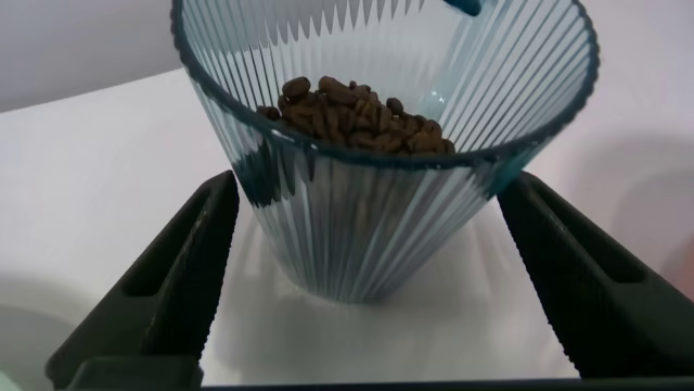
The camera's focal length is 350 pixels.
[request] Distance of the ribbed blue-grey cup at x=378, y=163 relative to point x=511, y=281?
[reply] About 13.0 centimeters.
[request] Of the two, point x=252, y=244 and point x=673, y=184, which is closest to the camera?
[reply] Point x=252, y=244.
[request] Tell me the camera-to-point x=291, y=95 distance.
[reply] About 11.9 centimeters.
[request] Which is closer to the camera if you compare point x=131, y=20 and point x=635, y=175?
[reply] Point x=635, y=175.
